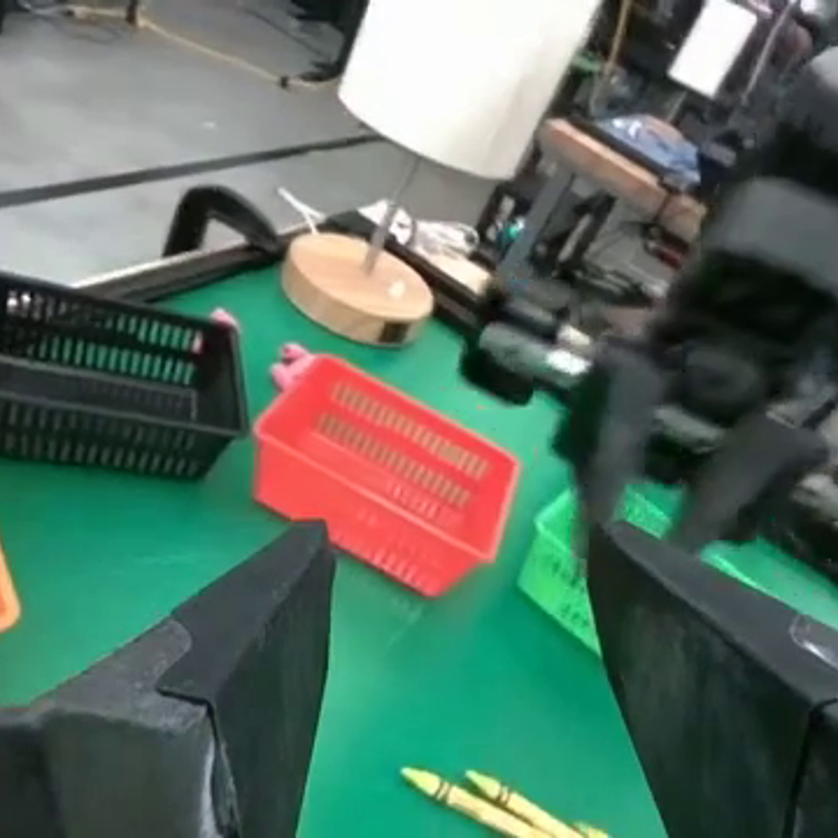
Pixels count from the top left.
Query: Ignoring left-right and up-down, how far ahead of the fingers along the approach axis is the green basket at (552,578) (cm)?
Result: 31 cm or so.
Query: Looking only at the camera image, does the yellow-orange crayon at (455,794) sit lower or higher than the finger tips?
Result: In the camera image, the yellow-orange crayon at (455,794) appears lower than the finger tips.
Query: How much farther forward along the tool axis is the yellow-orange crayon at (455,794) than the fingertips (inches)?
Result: 7 in from the fingertips.
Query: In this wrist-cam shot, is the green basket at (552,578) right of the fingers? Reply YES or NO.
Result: YES
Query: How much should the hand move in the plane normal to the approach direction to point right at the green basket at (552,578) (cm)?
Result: Shift 9 cm right and 19 cm down.
